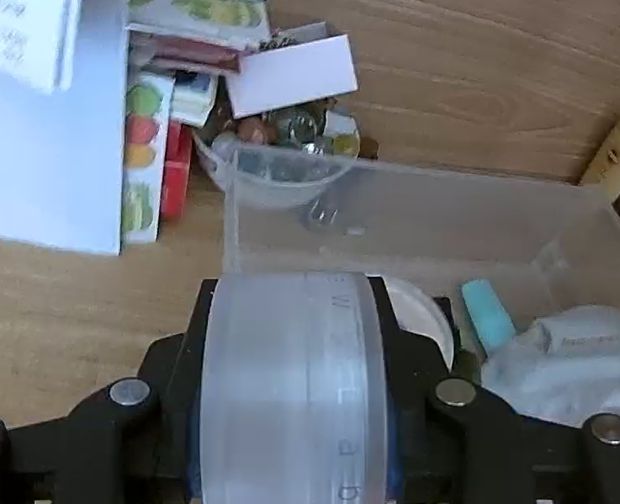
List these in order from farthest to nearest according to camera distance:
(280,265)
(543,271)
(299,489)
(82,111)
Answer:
(543,271) > (280,265) > (82,111) > (299,489)

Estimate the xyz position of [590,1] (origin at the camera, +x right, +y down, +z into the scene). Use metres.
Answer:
(0.220, -0.182, 0.320)

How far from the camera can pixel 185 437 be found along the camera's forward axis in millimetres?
78

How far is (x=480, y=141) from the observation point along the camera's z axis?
0.415 m

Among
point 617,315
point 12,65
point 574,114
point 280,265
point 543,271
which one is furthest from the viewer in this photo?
point 574,114

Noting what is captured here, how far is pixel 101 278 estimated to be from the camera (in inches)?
10.63

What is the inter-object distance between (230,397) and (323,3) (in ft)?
0.955

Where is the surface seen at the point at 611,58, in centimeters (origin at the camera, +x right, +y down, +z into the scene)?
(25.9, -15.3, 36.3)

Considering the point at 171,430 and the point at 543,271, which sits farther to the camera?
the point at 543,271

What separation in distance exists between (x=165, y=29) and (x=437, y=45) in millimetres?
216

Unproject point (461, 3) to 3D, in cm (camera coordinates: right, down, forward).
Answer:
(10.7, -16.8, 31.7)

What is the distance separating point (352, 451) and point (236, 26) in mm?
196

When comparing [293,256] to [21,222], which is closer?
[21,222]

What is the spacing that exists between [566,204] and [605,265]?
0.051 metres

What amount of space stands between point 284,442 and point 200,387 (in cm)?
1.8

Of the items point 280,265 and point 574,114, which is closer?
point 280,265

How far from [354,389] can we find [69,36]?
127 millimetres

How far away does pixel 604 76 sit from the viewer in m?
0.376

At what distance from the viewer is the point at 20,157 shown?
224 mm

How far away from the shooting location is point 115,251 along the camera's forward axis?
0.281 m

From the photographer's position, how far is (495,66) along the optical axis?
36.0cm

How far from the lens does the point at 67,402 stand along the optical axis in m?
0.221

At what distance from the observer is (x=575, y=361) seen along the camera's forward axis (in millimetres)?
237
